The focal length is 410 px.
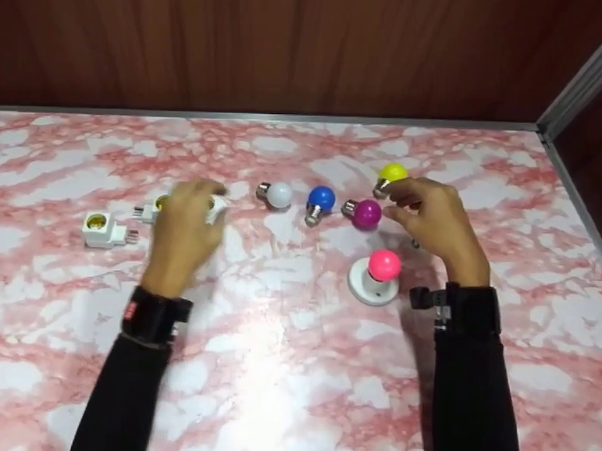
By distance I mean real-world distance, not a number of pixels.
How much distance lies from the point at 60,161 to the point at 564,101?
96.2 centimetres

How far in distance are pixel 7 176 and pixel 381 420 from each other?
699 millimetres

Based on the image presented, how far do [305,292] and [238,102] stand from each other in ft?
1.384

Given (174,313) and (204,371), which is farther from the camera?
(204,371)

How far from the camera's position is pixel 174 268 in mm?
451

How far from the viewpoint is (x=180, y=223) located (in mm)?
459

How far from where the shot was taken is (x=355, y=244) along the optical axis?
2.250ft

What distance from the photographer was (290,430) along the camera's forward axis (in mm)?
521

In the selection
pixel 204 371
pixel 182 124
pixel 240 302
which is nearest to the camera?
pixel 204 371

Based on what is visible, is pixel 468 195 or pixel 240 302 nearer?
pixel 240 302

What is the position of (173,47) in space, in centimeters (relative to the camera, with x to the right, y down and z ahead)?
(-22.6, -31.7, 70.7)

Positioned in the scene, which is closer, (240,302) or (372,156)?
(240,302)

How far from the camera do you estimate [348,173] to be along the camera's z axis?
2.490ft

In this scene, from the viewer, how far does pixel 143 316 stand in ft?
1.397

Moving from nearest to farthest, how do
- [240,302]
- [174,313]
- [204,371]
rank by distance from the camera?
1. [174,313]
2. [204,371]
3. [240,302]

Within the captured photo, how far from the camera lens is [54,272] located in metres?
0.572

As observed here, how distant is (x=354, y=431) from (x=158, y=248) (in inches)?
13.23

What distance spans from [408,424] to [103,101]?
767mm

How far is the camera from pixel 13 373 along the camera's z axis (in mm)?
494

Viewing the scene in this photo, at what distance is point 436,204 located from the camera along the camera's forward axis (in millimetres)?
541

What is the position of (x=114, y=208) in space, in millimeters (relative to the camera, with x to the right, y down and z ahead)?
(-309, -27, 647)

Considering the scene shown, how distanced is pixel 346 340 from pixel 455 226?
0.695 ft

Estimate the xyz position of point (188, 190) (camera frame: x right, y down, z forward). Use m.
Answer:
(-0.136, -0.042, 0.481)
